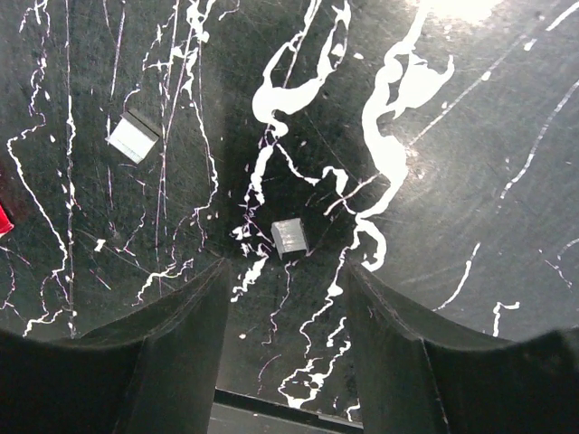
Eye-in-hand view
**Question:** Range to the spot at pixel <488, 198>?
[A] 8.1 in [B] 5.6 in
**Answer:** [B]

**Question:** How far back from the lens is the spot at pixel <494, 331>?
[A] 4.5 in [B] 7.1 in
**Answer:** [B]

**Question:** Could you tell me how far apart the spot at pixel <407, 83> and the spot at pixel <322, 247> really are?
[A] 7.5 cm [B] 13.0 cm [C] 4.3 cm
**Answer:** [A]

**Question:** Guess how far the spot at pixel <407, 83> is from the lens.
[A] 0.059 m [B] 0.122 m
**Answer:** [B]

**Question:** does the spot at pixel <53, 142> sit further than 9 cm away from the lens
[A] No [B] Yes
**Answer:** [B]

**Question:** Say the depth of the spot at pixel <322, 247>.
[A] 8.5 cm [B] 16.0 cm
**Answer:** [B]

